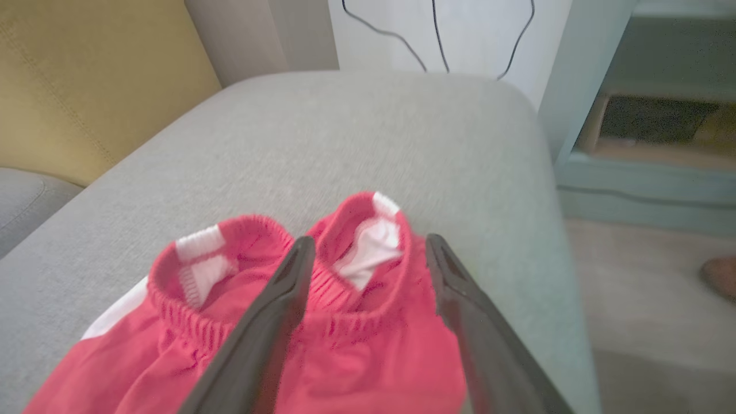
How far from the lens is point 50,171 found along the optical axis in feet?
1.530

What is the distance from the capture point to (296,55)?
1.804 feet

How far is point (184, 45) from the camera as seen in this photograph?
44.6 cm

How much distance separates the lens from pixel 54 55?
0.319 metres

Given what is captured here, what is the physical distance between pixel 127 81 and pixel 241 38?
0.693ft

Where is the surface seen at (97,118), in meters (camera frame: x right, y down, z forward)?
(-0.367, -0.109, 0.373)

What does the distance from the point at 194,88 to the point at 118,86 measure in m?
0.115

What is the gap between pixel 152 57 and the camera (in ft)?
1.333

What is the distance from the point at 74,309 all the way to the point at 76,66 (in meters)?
0.314

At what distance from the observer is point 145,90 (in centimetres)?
40.8

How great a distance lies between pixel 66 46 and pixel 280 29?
297 millimetres

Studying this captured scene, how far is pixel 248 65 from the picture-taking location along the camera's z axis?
21.49 inches

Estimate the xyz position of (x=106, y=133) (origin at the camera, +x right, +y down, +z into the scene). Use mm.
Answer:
(-367, -92, 386)

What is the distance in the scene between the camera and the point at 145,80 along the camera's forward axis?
405 millimetres

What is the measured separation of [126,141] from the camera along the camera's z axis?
0.406 meters

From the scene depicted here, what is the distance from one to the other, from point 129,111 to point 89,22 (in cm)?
11.6

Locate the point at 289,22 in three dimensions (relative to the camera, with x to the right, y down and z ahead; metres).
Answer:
(-0.135, -0.315, 0.500)
